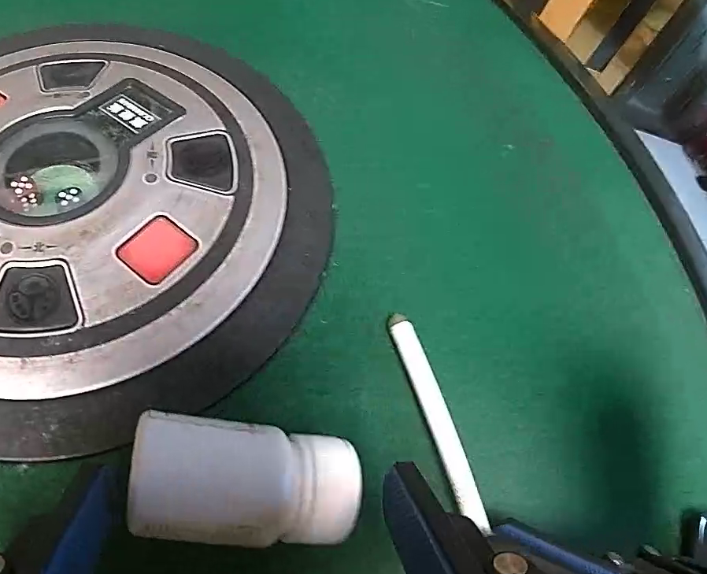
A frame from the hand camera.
The z-distance from the camera to the point at 353,271 is 18.4 centimetres.
In camera coordinates, the point at 538,409 has a depth of 18.6 centimetres.
In this image, the depth of the point at 608,302 is roughly 24.2 centimetres.
